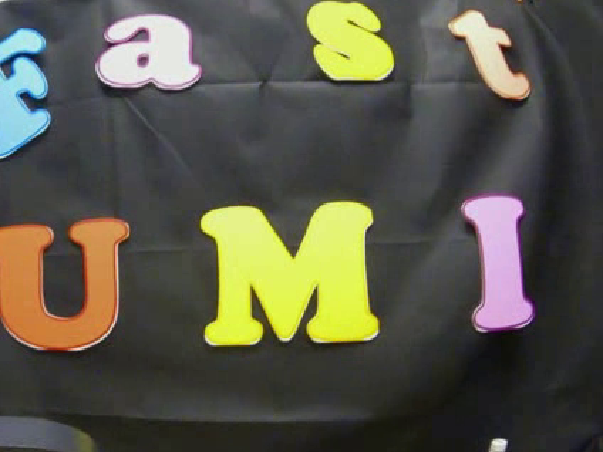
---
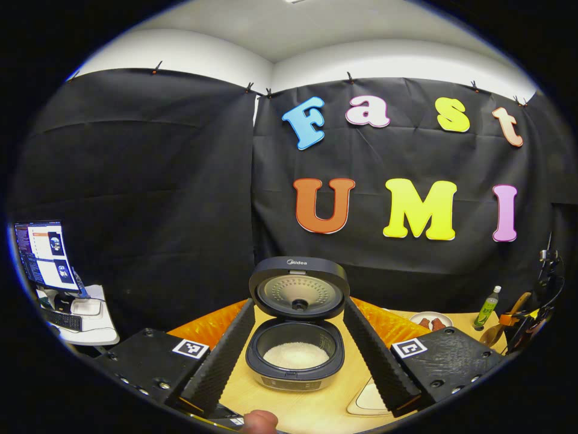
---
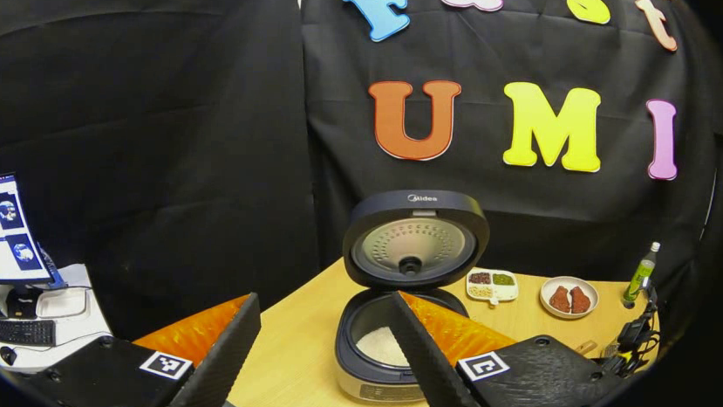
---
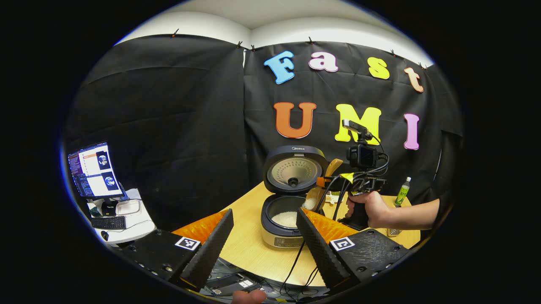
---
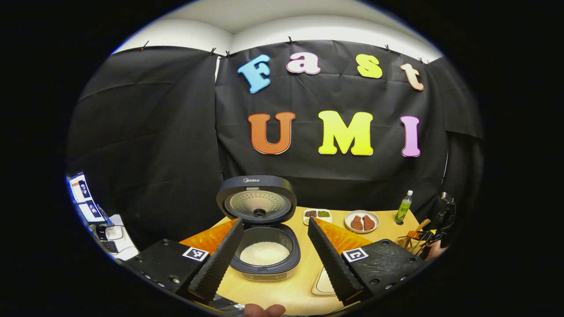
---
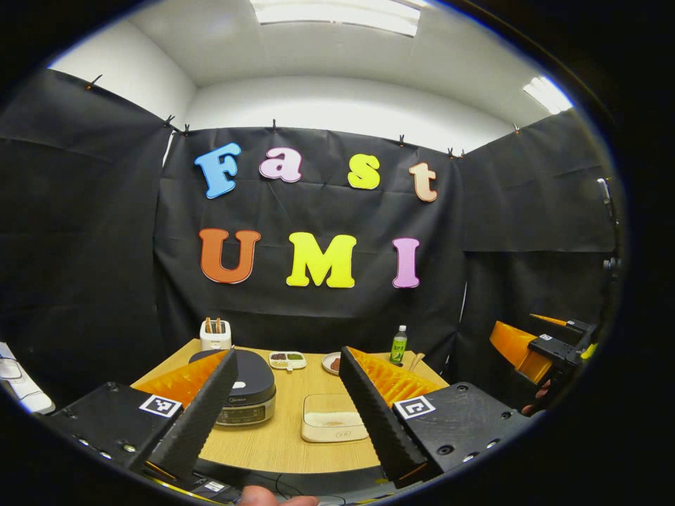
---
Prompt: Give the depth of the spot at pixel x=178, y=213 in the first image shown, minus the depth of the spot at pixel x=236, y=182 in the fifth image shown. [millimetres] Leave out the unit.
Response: 562

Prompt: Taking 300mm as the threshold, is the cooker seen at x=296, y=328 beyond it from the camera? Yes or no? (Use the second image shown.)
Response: Yes

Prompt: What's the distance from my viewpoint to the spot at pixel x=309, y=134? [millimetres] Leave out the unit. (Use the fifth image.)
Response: 823

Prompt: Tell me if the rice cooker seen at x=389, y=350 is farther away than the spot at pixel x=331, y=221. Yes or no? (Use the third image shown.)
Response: No

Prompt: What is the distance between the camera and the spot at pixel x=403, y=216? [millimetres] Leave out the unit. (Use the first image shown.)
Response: 888

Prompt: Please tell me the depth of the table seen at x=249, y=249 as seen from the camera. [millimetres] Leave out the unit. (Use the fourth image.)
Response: 359

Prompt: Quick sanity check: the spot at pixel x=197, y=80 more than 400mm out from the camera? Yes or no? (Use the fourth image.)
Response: Yes

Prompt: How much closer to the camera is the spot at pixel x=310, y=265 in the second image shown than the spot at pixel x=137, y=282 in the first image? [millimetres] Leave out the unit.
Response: 506

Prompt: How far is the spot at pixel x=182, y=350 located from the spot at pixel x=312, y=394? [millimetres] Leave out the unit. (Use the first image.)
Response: 273

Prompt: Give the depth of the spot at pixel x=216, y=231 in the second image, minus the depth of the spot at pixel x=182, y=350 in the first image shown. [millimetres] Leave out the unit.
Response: 155

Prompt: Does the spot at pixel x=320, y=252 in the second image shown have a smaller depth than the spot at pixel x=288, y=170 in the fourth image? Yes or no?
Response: No

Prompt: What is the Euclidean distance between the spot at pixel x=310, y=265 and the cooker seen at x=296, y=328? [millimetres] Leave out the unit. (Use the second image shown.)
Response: 265

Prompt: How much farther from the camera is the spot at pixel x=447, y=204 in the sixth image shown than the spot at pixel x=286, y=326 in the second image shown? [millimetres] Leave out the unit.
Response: 712

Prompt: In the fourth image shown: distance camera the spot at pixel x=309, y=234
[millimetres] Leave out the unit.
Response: 98

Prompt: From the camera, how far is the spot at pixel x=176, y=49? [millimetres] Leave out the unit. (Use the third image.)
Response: 591

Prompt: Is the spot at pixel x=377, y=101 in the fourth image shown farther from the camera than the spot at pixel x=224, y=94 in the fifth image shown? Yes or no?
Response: No

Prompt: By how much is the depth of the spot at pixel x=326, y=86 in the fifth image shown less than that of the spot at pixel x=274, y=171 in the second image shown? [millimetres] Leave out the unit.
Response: 324

